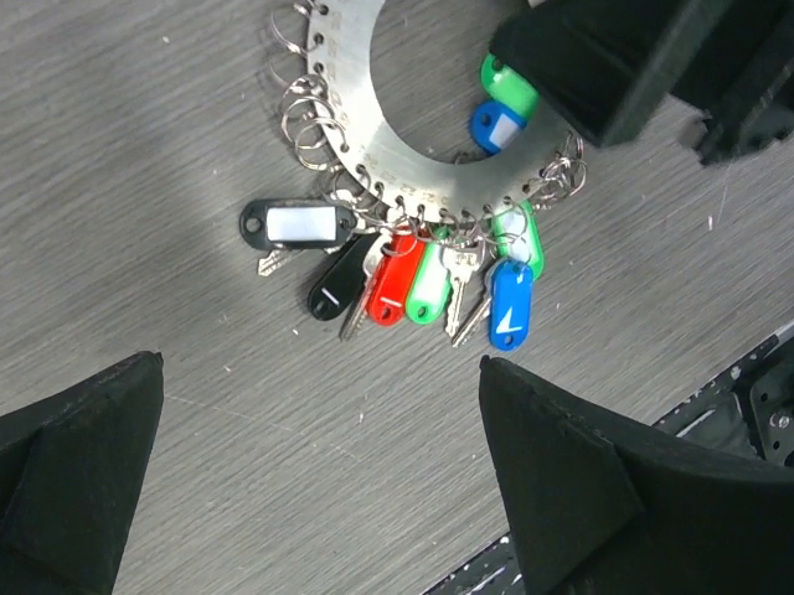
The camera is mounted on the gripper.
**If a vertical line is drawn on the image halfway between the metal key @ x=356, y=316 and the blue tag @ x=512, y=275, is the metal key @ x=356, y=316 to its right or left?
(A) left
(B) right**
A

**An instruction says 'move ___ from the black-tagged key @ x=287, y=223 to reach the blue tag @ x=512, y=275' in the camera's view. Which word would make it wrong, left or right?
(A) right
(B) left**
B

